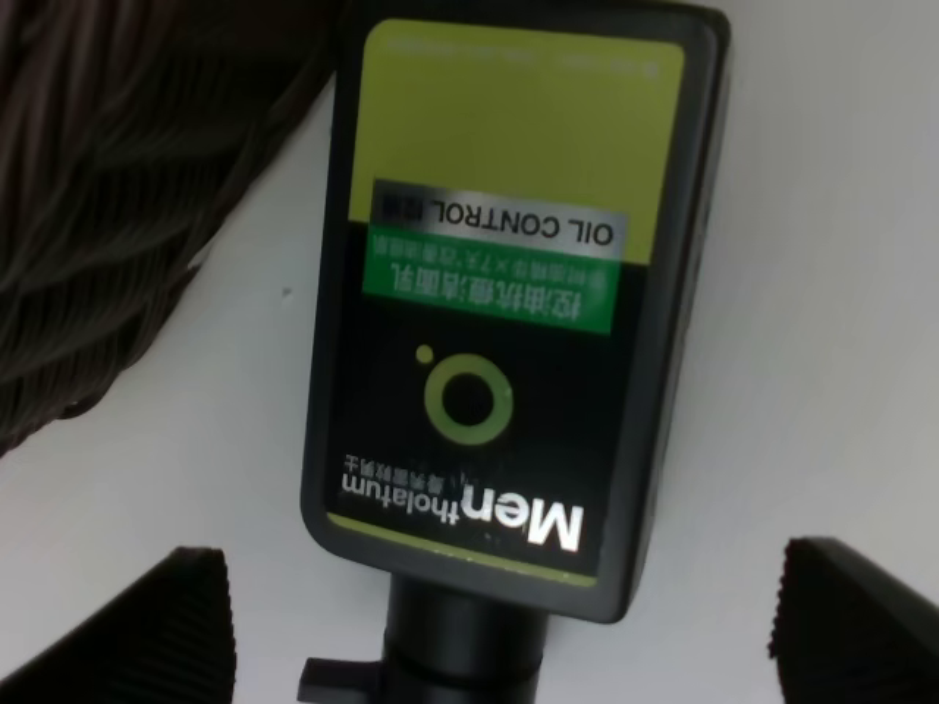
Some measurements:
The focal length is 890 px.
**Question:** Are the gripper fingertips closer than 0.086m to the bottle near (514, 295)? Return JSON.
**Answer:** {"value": true}

